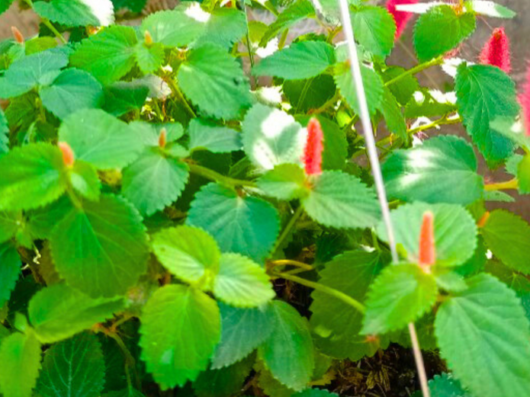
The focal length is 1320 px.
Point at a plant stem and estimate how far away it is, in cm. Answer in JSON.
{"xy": [322, 289], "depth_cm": 56.2}
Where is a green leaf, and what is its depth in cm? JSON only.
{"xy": [490, 346], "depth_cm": 48.9}
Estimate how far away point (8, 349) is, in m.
0.528
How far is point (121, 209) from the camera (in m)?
0.520
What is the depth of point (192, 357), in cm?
50.2
